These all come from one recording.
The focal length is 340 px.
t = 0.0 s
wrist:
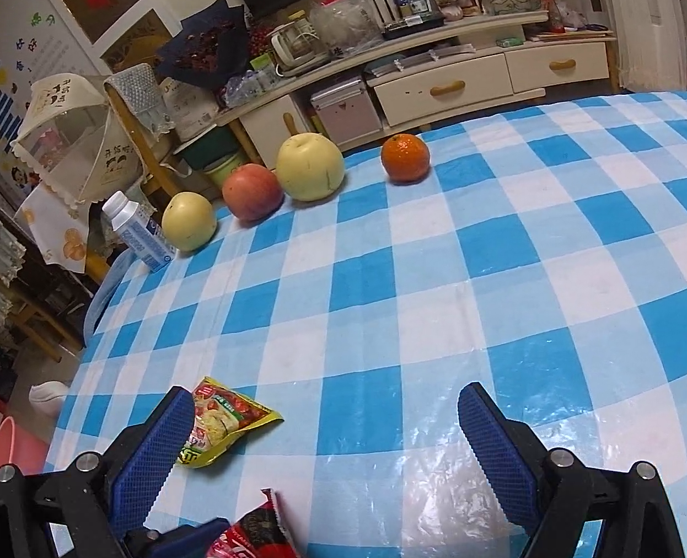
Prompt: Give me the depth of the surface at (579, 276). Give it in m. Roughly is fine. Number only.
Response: 0.19

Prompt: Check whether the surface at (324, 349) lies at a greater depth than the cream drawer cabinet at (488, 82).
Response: nope

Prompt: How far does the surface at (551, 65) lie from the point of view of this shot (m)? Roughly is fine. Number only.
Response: 0.99

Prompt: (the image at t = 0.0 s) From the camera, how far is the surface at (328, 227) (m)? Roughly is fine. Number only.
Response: 0.35

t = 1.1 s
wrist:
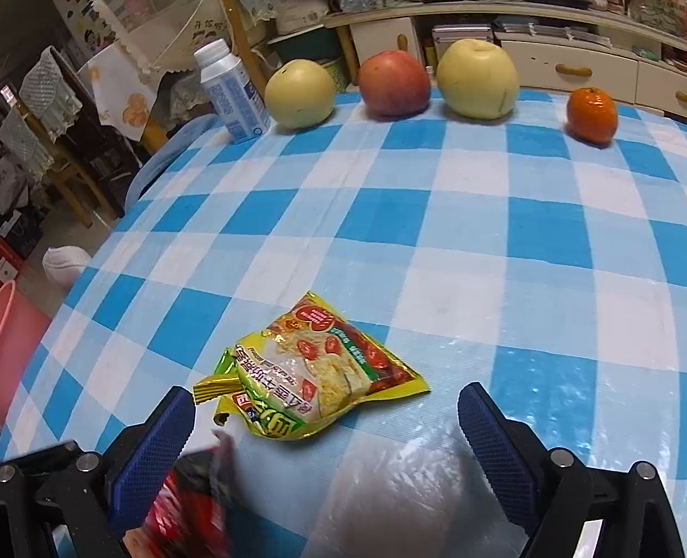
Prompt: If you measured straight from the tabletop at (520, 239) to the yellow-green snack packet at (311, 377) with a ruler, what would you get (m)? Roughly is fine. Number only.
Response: 0.15

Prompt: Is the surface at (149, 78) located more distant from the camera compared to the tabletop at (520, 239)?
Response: yep

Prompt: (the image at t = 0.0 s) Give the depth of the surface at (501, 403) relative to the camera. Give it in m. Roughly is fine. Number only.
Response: 0.17

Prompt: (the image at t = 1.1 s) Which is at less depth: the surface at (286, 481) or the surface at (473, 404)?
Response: surface at (473, 404)

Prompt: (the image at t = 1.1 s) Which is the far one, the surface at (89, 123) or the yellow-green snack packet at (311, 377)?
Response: surface at (89, 123)

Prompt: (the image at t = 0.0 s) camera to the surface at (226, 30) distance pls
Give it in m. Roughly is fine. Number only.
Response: 1.06

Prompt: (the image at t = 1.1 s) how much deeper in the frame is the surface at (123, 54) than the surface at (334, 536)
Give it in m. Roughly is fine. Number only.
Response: 0.75

